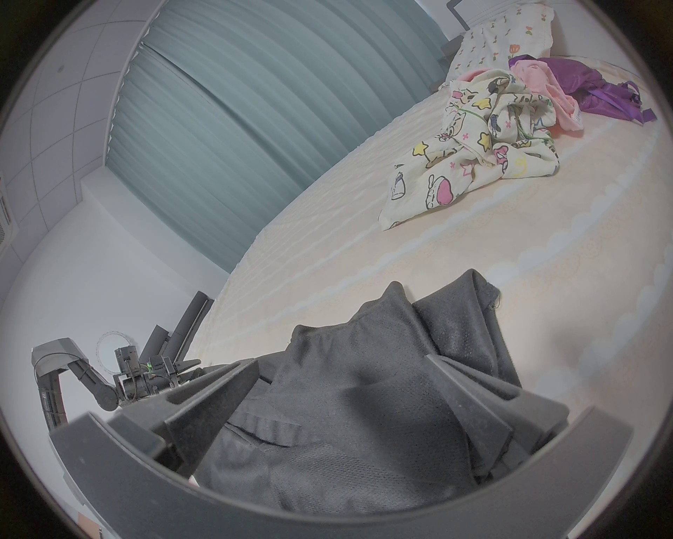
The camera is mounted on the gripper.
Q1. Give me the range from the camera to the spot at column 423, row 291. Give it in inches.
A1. ~5.5 inches

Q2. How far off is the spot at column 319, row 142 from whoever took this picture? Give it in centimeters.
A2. ~120.8 centimeters

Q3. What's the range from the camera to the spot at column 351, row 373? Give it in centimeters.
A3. ~13.0 centimeters

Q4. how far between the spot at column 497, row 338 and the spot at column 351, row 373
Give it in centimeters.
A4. ~10.4 centimeters

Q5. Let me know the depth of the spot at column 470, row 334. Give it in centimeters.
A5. ~8.5 centimeters

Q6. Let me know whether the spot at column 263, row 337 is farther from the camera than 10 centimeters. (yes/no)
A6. yes

